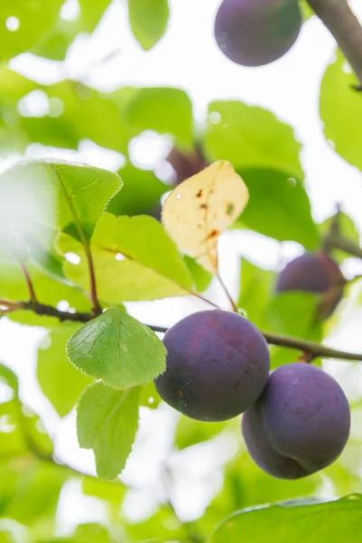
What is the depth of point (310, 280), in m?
0.66
